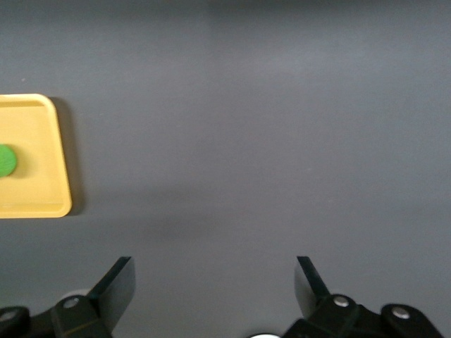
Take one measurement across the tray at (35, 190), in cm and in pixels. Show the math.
Actual size ≈ 26.9 cm
Edge pixels: (36, 94), (36, 217)
Apparent size = 217 - 94 = 123 px
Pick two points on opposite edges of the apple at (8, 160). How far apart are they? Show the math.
Actual size ≈ 6.1 cm
Edge pixels: (8, 146), (8, 174)
Apparent size = 174 - 146 = 28 px
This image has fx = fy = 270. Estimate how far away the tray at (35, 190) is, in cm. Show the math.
Depth = focal length * actual size / apparent size = 270 * 26.9 / 123 = 59.0 cm
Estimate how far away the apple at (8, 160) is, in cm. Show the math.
Depth = focal length * actual size / apparent size = 270 * 6.1 / 28 = 58.8 cm
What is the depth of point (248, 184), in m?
0.595
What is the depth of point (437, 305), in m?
0.646
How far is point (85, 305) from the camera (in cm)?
10.9
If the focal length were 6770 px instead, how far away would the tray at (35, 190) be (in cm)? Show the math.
Depth = focal length * actual size / apparent size = 6770 * 26.9 / 123 = 1480.6 cm
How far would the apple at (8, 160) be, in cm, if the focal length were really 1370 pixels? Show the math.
Depth = focal length * actual size / apparent size = 1370 * 6.1 / 28 = 298.5 cm
